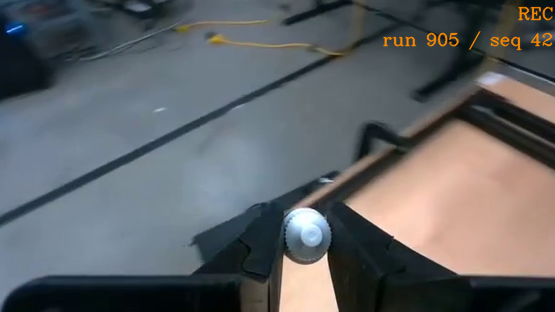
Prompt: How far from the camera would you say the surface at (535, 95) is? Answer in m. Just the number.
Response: 0.55

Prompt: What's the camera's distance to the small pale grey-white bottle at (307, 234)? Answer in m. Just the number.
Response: 0.09

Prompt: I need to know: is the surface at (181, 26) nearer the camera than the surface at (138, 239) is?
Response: no

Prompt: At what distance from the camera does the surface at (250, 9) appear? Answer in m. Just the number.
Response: 2.81

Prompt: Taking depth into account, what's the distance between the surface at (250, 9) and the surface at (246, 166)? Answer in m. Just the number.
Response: 1.91

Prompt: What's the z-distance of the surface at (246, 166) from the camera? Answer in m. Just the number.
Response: 1.49

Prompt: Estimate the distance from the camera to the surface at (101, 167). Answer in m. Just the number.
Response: 1.54

